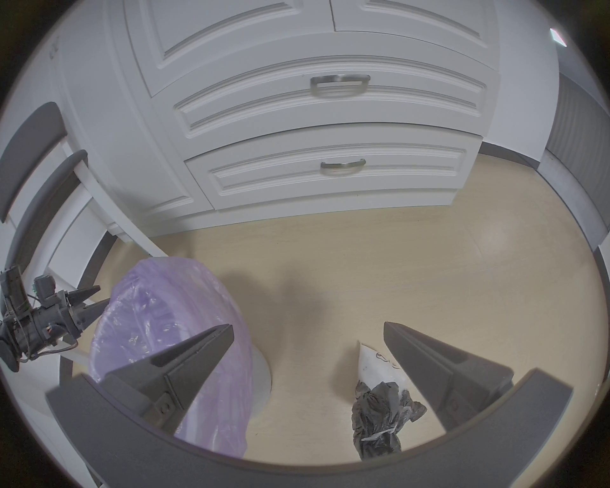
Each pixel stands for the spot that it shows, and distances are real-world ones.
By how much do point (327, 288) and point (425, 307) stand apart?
22.5cm

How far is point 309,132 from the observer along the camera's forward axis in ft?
1.016

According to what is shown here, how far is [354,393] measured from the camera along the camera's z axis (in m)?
0.229

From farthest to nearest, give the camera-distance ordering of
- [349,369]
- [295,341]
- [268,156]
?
[268,156] → [295,341] → [349,369]

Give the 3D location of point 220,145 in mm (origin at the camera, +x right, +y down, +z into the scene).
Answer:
(-197, -230, 321)

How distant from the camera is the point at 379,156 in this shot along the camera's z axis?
0.343 metres

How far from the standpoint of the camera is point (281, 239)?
0.478 metres

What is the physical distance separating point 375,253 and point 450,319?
9.32 inches

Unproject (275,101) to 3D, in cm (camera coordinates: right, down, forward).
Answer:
(-5.8, -27.8, 25.5)

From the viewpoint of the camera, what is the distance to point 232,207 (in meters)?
0.493

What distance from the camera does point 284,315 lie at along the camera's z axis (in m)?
0.345

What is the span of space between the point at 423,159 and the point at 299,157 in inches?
12.34

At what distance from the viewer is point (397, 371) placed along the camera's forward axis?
0.210m

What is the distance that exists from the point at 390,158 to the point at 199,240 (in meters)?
0.655

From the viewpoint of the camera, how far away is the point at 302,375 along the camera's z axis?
265mm

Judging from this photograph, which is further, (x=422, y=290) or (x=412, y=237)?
(x=412, y=237)

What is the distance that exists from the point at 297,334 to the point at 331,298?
10.5 centimetres

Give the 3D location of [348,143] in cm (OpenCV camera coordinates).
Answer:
(9.7, -22.5, 32.7)

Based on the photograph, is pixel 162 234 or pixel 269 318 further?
pixel 162 234

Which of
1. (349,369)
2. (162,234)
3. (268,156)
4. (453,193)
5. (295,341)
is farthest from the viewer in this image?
(162,234)

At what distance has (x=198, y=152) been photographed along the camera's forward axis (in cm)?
33.1

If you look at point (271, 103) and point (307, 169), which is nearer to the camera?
point (271, 103)

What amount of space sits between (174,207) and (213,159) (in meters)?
0.261
